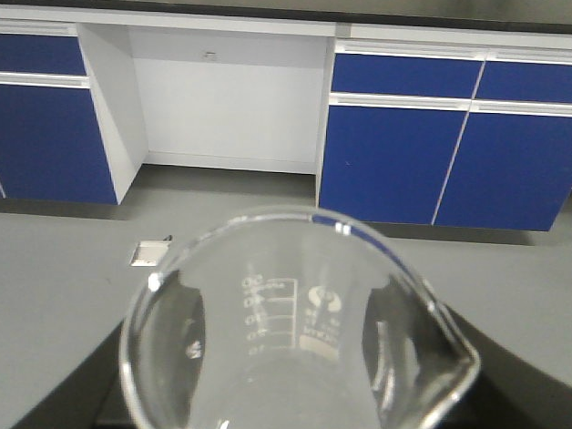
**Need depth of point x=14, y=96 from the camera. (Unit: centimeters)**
~131 centimeters

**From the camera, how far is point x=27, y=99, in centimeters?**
~132 centimeters

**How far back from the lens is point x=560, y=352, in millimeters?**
~1241 millimeters

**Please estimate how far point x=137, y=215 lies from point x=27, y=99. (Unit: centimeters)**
~52 centimeters

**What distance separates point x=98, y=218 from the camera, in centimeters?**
~163 centimeters

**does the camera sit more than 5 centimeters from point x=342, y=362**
yes

